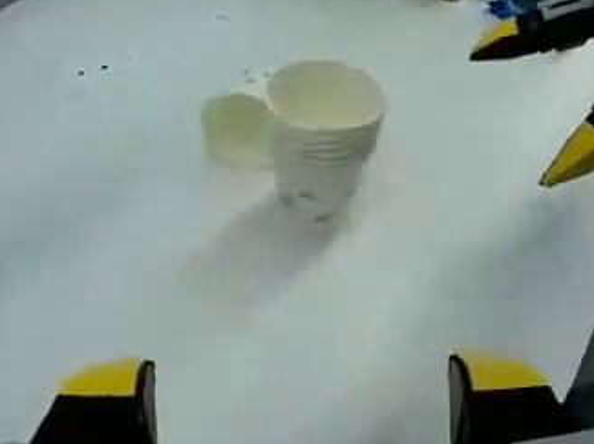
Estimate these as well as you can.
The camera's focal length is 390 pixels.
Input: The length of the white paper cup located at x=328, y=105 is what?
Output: About 110 mm.
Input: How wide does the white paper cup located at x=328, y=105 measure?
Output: About 65 mm.
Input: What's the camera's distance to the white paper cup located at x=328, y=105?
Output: About 243 mm.
